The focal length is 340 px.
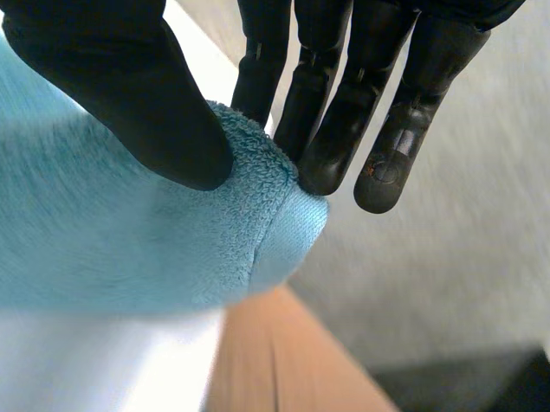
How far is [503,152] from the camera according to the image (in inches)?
25.76

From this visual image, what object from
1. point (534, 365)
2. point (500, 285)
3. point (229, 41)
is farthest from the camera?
point (534, 365)

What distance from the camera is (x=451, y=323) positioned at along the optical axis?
939 mm

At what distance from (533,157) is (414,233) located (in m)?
0.27

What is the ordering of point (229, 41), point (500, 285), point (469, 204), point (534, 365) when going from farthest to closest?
point (534, 365)
point (500, 285)
point (469, 204)
point (229, 41)

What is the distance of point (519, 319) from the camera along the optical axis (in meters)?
0.91

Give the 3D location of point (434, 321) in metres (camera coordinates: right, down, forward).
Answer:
(0.439, 0.319, 0.940)

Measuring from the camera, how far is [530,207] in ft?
2.35

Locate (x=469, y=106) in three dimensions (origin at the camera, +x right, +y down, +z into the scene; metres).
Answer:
(0.349, -0.180, 0.612)

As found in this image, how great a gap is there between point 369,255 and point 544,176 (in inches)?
15.19

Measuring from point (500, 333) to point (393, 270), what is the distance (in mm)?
395

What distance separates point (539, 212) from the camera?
28.35 inches

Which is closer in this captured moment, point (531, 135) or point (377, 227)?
point (531, 135)

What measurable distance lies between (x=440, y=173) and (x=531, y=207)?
216 mm

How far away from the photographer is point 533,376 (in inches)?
40.90

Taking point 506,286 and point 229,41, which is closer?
point 229,41

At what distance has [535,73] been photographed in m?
0.57

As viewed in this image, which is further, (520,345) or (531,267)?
(520,345)

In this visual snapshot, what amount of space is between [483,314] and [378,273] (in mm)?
324

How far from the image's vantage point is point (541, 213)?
72.1 cm

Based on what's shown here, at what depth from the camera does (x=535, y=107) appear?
0.60m

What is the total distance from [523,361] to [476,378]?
5.78 inches

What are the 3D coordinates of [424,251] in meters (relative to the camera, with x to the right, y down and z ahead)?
(0.353, 0.107, 0.806)
